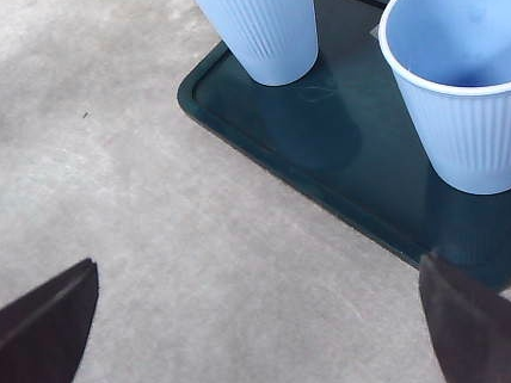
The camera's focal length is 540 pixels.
The camera sees the tray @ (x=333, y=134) at a depth of 14 inches.
I need to move sideways to line up with the tray, and the move is 2 inches right.
The horizontal and vertical correction to target the cup @ (x=481, y=36) is 5 inches right and 1 inch up.
